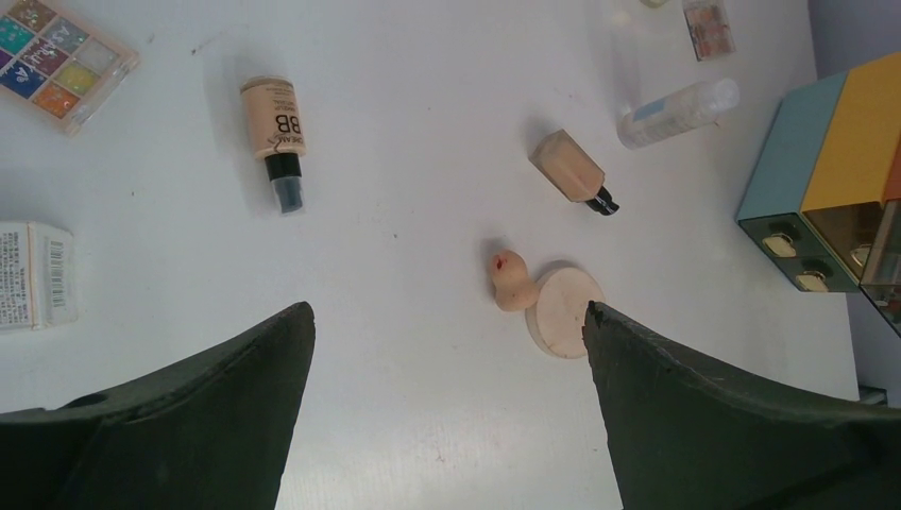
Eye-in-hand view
* **the colourful palette @ column 67, row 64 lateral side vs the fingertips:** Left.
* **forward fingertip travel left to the colourful palette @ column 67, row 64:** 19.8 centimeters.
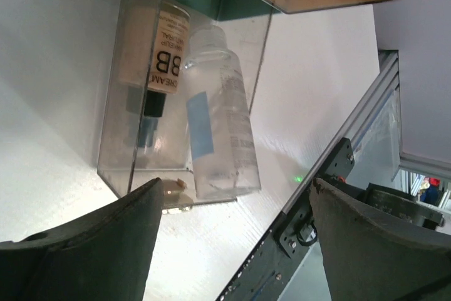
* **forward fingertip travel left to the bottle @ column 222, row 144:** 3.0 centimeters.
